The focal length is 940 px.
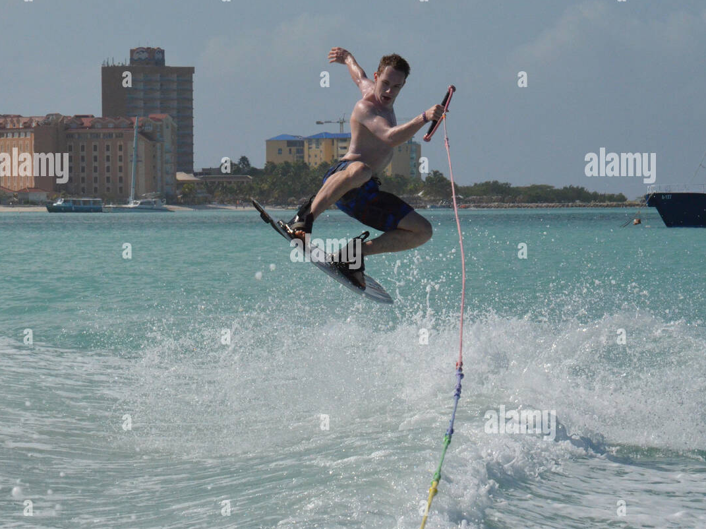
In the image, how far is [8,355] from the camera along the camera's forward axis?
13.2m

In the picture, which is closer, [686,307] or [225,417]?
[225,417]

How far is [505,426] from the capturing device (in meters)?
8.17

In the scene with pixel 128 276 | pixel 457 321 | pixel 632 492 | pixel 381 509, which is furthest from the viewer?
pixel 128 276

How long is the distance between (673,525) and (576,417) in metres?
2.63

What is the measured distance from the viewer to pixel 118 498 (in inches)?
261

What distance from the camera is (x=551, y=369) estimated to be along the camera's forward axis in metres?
10.7

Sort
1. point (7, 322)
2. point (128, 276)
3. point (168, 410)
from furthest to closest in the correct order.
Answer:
point (128, 276) > point (7, 322) > point (168, 410)

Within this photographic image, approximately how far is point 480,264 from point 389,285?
9.17 m

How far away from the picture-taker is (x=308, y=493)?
6.34m

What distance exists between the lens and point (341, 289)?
22603mm

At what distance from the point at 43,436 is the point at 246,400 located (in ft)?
7.88

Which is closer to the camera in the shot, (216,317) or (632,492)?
(632,492)

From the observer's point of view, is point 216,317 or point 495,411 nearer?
point 495,411

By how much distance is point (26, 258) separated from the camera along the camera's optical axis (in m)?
40.0

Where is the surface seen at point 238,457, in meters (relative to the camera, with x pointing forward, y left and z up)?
(7.81, 0.96, -1.62)

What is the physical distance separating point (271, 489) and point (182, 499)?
2.08ft

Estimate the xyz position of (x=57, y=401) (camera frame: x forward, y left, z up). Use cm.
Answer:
(1014, 324, -150)

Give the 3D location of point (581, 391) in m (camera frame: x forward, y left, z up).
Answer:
(9.64, -2.34, -1.30)

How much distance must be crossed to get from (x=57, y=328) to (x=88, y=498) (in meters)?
10.2

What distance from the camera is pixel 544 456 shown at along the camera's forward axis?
744 cm

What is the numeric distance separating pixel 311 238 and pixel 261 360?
4911mm

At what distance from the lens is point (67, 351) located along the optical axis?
13928 mm
